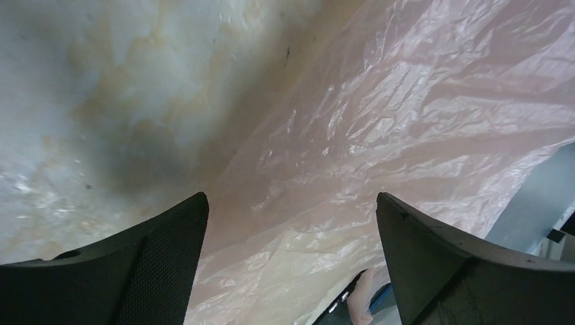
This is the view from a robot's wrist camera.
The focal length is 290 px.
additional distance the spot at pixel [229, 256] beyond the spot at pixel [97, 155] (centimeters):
6.6
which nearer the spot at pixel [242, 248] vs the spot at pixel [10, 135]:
spot at pixel [10, 135]
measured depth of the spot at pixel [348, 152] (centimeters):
22.4
